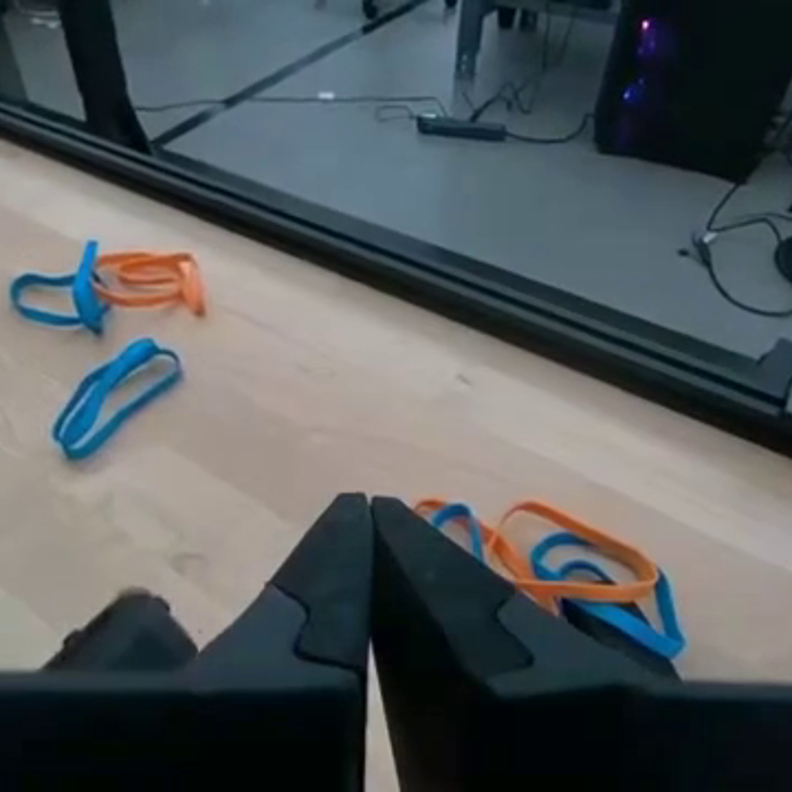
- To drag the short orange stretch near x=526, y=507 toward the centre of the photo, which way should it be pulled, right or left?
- Left.
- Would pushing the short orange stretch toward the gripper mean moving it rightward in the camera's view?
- No.
